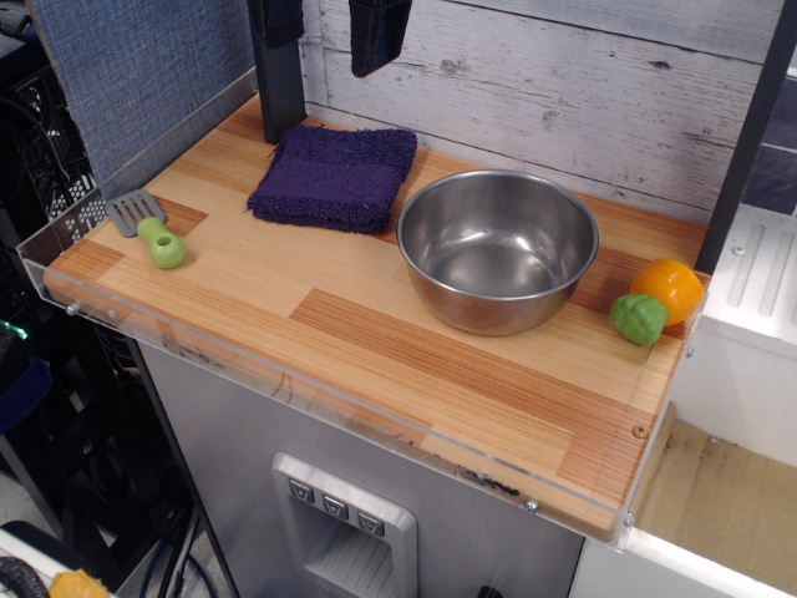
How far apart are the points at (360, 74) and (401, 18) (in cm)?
3.0
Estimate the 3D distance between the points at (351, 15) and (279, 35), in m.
0.059
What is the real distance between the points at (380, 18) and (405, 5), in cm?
2.1
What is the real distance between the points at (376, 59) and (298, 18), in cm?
6.5
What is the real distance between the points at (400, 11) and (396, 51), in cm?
1.8
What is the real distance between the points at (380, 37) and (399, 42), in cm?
1.0
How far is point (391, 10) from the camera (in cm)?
33.2
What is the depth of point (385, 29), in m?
0.333
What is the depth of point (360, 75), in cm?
33.4
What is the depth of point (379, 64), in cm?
33.9
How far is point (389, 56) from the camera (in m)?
0.343
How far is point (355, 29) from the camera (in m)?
0.320
